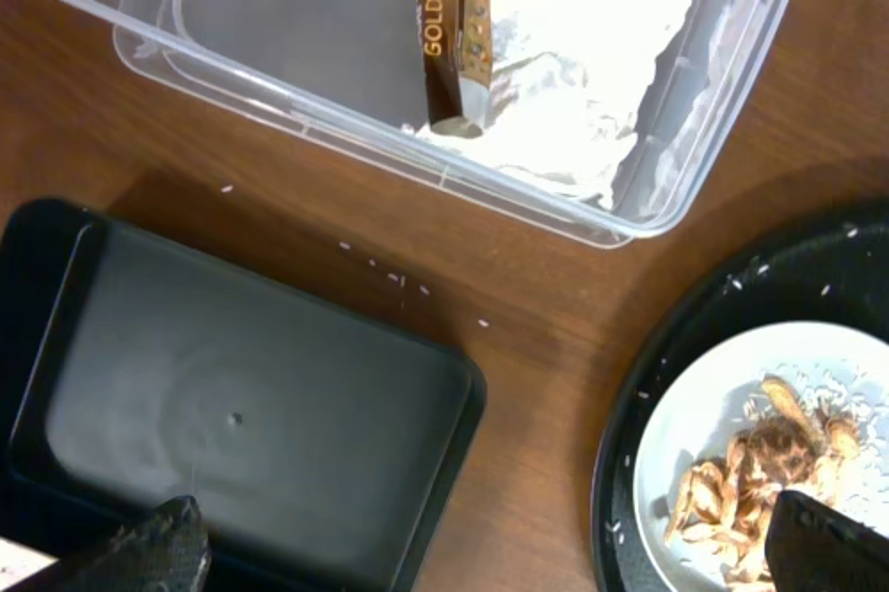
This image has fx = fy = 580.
forward reach from the jaw tips to the small black tray at column 164, row 379 (cm) ... 22
the small black tray at column 164, row 379 horizontal side vs hand ... left
